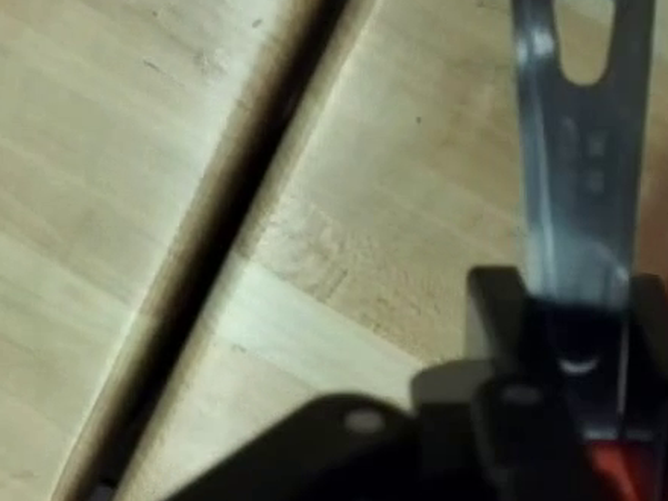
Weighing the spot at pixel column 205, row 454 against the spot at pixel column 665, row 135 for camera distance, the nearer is the spot at pixel column 665, row 135.
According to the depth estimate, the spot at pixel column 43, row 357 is 34 centimeters from the camera.
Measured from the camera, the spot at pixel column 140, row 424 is 35 centimeters away.
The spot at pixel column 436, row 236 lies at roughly 29 centimeters from the camera.
